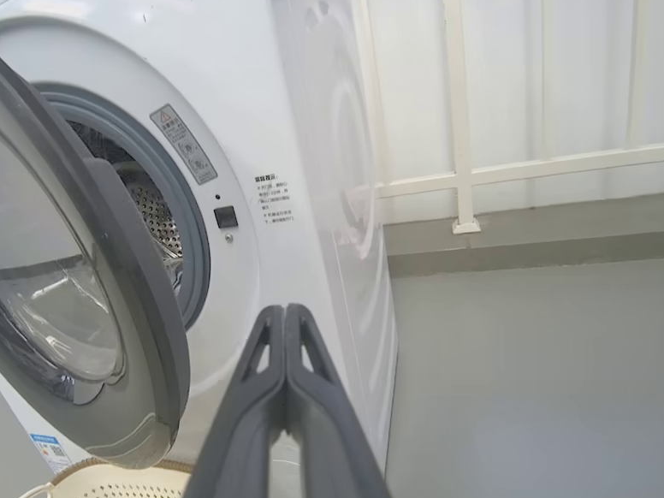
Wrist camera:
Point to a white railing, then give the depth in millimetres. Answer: (459, 112), 1027 mm
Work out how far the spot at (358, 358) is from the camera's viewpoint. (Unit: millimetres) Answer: 493
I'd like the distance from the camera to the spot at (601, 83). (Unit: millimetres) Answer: 1023
